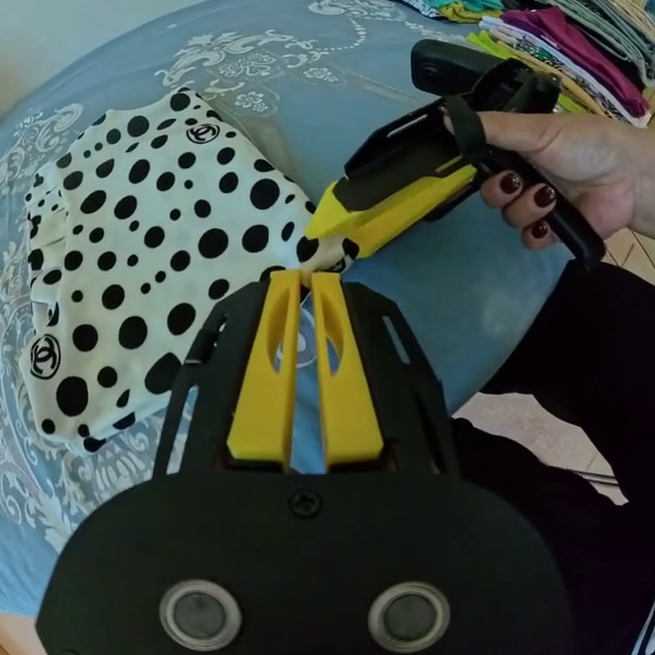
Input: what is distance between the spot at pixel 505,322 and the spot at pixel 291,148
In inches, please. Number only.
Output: 13.0
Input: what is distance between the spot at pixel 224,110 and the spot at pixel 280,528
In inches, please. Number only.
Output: 19.3
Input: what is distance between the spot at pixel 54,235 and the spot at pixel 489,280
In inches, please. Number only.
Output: 20.3
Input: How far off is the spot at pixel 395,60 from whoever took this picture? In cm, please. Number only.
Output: 40.1
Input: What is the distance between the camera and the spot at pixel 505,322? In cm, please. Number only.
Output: 27.7
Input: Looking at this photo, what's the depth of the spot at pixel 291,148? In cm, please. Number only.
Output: 32.3
